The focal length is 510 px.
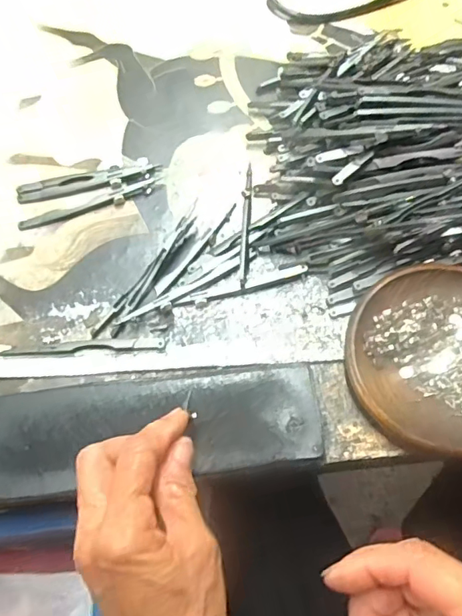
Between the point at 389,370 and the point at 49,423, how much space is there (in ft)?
0.669

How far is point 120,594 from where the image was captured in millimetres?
209

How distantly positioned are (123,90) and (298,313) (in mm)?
244

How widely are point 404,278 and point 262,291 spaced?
91 millimetres

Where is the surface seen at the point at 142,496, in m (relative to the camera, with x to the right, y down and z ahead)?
(-0.039, 0.083, 0.224)

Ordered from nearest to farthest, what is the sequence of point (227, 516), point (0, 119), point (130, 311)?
point (130, 311), point (227, 516), point (0, 119)

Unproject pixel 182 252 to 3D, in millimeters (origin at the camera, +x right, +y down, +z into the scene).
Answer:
(-34, -39, 356)

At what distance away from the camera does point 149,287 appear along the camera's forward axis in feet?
1.106

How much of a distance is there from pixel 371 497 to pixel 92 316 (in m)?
0.692

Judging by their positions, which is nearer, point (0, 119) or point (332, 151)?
point (332, 151)

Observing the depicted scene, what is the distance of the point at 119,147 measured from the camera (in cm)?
39.6

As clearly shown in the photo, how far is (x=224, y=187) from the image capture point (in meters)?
0.379

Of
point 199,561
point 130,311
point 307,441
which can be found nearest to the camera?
point 199,561

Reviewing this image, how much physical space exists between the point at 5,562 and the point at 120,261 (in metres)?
0.233

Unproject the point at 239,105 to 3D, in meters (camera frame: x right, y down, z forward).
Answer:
(0.007, -0.164, 0.413)

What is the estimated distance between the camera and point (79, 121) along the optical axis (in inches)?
16.22

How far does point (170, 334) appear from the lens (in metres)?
0.329

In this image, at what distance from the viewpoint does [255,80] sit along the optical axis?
424 mm

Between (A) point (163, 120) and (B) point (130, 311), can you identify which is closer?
(B) point (130, 311)

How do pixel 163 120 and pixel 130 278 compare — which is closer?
pixel 130 278

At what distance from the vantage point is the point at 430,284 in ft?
1.053

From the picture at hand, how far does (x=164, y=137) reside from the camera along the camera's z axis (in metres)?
0.402

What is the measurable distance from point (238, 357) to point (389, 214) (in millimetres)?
134
